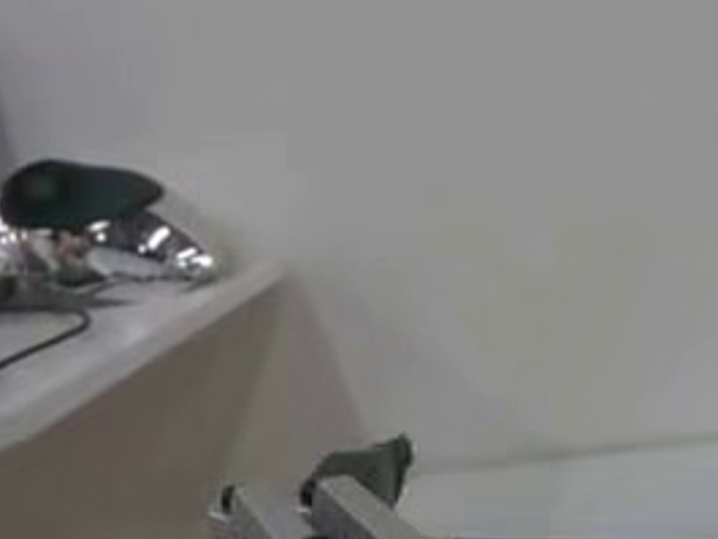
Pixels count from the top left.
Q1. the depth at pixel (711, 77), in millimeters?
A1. Maybe 653 mm.

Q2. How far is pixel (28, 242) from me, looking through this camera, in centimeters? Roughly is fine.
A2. That's 76 cm.

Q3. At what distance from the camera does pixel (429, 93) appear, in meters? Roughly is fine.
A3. Approximately 0.73 m.

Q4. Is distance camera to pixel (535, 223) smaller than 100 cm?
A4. Yes

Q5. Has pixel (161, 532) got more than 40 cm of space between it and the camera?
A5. Yes

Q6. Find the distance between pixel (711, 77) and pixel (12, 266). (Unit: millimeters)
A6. ~565 mm

